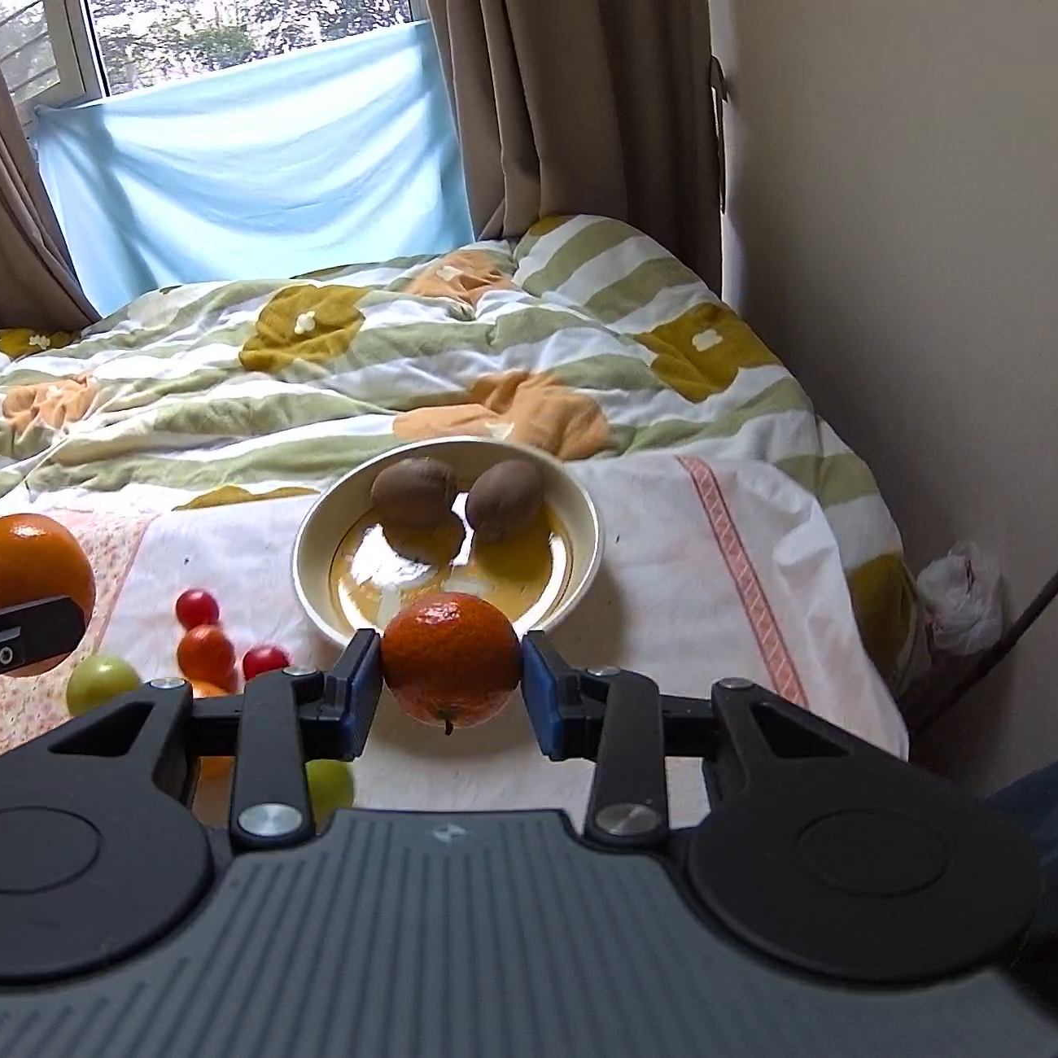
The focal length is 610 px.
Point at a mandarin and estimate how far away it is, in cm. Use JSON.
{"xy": [448, 648], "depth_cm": 12.9}
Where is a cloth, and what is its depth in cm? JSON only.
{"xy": [584, 108], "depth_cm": 105.7}
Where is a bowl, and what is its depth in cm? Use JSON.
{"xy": [340, 509], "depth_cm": 43.4}
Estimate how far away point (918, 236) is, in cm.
61.4
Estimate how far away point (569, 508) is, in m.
0.404
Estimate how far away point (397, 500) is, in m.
0.413
